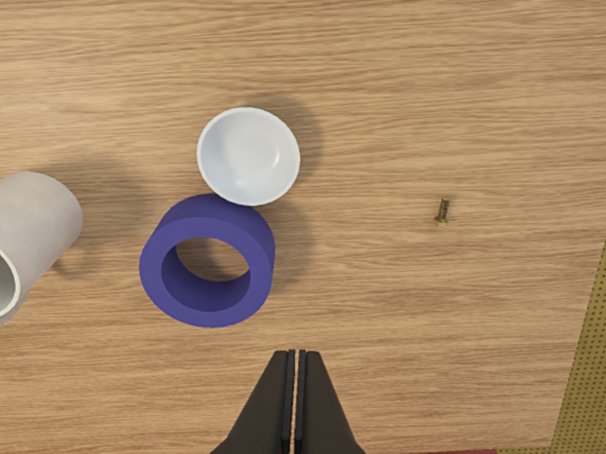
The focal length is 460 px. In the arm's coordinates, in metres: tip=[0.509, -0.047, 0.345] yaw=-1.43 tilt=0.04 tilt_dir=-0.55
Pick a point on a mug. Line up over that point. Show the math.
Mug: pixel (8, 223)
Going straight down, the gripper lands at: (303, 101)
Offset right in the image ≈ -0.212 m
Offset up in the image ≈ -0.075 m
Image right, in the arm's axes = (cos(yaw), sin(yaw)) = (cos(-1.43), sin(-1.43)) = (0.140, -0.990)
Image up, in the arm's axes = (-sin(yaw), cos(yaw)) = (0.990, 0.140)
Move = offset right × image right + offset up × image up = -0.212 × (0.140, -0.990) + (-0.075) × (0.990, 0.140) = (-0.104, 0.199) m
Goal = tip + move = (0.509, -0.047) + (-0.104, 0.199) = (0.405, 0.152) m
Distance to move = √((-0.104)² + 0.199²) = 0.225 m
Lined up before the move (within 0.02 m)? 0.225 ≥ 0.02, so no
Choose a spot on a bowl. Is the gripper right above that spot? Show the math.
Bowl: pixel (247, 156)
Going straight down, the gripper lands at: (303, 101)
Offset right in the image ≈ -0.047 m
Offset up in the image ≈ -0.047 m
Image right, in the arm's axes = (cos(yaw), sin(yaw)) = (cos(-1.43), sin(-1.43)) = (0.140, -0.990)
Image up, in the arm's axes = (-sin(yaw), cos(yaw)) = (0.990, 0.140)
Move = offset right × image right + offset up × image up = -0.047 × (0.140, -0.990) + (-0.047) × (0.990, 0.140) = (-0.053, 0.040) m
Goal = tip + move = (0.509, -0.047) + (-0.053, 0.040) = (0.456, -0.007) m
Distance to move = √((-0.053)² + 0.040²) = 0.066 m
Lined up (within 0.02 m)? 0.066 ≥ 0.02, so no
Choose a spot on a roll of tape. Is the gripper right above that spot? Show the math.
Roll of tape: pixel (198, 291)
Going straight down, the gripper lands at: (303, 101)
Offset right in the image ≈ -0.097 m
Offset up in the image ≈ -0.174 m
Image right, in the arm's axes = (cos(yaw), sin(yaw)) = (cos(-1.43), sin(-1.43)) = (0.140, -0.990)
Image up, in the arm's axes = (-sin(yaw), cos(yaw)) = (0.990, 0.140)
Move = offset right × image right + offset up × image up = -0.097 × (0.140, -0.990) + (-0.174) × (0.990, 0.140) = (-0.186, 0.072) m
Goal = tip + move = (0.509, -0.047) + (-0.186, 0.072) = (0.323, 0.025) m
Distance to move = √((-0.186)² + 0.072²) = 0.199 m
Lined up (within 0.02 m)? 0.199 ≥ 0.02, so no
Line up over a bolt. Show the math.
Bolt: pixel (442, 213)
Going straight down, the gripper lands at: (303, 101)
Offset right in the image ≈ 0.127 m
Offset up in the image ≈ -0.096 m
Image right, in the arm's axes = (cos(yaw), sin(yaw)) = (cos(-1.43), sin(-1.43)) = (0.140, -0.990)
Image up, in the arm's axes = (-sin(yaw), cos(yaw)) = (0.990, 0.140)
Move = offset right × image right + offset up × image up = 0.127 × (0.140, -0.990) + (-0.096) × (0.990, 0.140) = (-0.077, -0.139) m
Goal = tip + move = (0.509, -0.047) + (-0.077, -0.139) = (0.432, -0.186) m
Distance to move = √((-0.077)² + (-0.139)²) = 0.159 m
Lined up before the move (within 0.02 m)? 0.159 ≥ 0.02, so no
